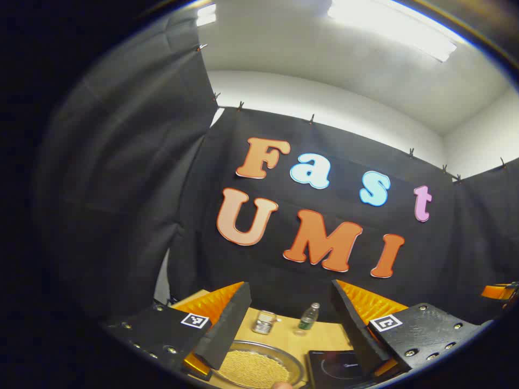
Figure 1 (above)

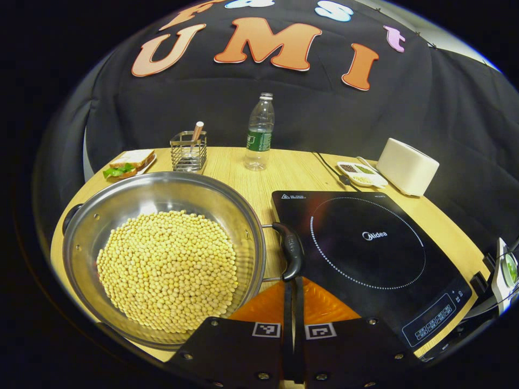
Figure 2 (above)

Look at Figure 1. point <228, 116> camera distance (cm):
120
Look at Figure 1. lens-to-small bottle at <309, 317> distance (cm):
51
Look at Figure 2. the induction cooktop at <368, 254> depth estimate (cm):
17
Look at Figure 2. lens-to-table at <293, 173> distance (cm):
48
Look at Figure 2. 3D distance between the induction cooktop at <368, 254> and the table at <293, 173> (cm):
34
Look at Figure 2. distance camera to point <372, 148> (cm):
72
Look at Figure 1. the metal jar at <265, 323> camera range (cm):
50
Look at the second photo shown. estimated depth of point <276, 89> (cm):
55
